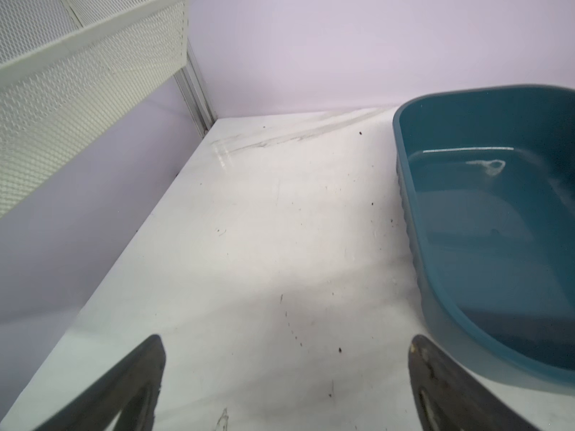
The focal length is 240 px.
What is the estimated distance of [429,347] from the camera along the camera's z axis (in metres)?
0.084

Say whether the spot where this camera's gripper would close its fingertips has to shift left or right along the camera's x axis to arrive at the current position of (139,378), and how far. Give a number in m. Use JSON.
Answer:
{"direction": "left", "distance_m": 0.048}

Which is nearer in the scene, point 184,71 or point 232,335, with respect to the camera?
point 232,335

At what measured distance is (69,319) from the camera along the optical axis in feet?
0.851

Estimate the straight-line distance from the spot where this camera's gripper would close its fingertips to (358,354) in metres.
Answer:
0.105

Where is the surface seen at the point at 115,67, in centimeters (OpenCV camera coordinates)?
(-12.1, -9.7, 17.0)

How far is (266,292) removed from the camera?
0.220 metres

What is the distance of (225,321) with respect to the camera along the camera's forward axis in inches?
8.33

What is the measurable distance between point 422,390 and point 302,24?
421 millimetres

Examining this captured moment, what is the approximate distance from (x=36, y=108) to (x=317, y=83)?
1.209 feet

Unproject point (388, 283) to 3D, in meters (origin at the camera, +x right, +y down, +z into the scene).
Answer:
(0.083, 0.053, 0.202)

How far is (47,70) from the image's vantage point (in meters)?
0.127

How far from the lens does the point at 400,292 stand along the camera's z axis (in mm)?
195

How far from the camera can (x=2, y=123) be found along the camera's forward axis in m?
0.117

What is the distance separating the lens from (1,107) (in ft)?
0.375

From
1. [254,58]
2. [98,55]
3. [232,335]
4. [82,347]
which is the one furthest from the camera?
[254,58]

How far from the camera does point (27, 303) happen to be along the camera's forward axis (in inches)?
9.40

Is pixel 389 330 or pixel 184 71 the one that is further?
pixel 184 71

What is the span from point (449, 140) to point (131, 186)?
15.95 inches

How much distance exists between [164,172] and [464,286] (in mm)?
411

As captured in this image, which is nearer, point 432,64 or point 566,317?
point 566,317

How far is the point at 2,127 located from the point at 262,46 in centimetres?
36.1

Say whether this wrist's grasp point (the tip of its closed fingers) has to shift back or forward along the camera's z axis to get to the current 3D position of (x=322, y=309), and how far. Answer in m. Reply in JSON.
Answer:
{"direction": "forward", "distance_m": 0.106}

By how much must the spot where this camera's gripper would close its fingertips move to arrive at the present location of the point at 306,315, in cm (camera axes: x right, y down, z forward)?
(1.6, 2.7, 10.5)

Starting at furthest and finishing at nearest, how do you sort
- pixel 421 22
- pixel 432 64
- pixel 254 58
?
pixel 254 58
pixel 432 64
pixel 421 22

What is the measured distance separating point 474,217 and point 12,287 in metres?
0.432

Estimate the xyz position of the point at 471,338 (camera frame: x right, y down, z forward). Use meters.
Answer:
(0.086, 0.054, 0.113)
